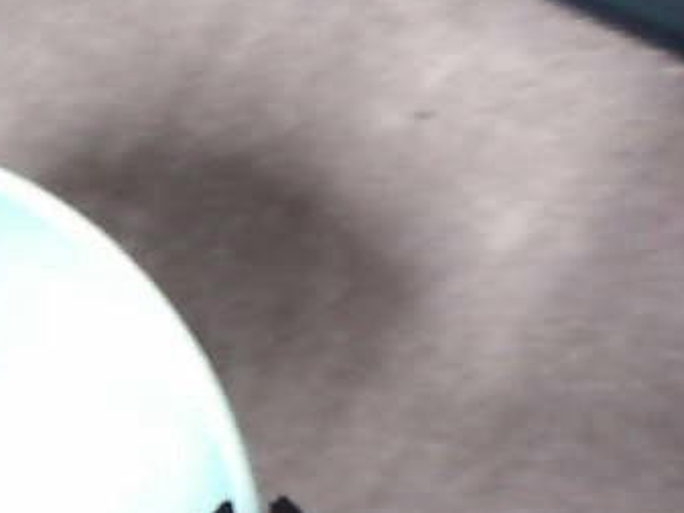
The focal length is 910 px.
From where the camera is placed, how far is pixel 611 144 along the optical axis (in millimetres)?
166

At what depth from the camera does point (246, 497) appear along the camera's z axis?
105 millimetres

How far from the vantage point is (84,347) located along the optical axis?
0.502ft

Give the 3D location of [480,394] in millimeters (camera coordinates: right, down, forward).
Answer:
(24, 24, 163)

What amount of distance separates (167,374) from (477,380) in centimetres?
5.5

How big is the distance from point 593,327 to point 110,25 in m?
0.108

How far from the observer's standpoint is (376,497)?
163mm

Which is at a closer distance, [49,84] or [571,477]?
[571,477]

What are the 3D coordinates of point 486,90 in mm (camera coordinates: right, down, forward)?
(26, -30, 170)

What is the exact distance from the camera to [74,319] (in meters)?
0.149

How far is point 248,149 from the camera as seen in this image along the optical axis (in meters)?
0.174

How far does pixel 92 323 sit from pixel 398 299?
0.180 feet

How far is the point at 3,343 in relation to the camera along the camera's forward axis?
0.158 m

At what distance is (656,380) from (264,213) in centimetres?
7.4

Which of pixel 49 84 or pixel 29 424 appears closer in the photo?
pixel 29 424

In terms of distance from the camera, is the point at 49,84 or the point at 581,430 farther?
the point at 49,84

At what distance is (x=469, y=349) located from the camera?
0.164 meters

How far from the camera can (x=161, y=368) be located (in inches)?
5.74

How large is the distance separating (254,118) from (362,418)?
2.36 inches

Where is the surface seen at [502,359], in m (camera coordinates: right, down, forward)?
(0.028, 0.018, 0.164)
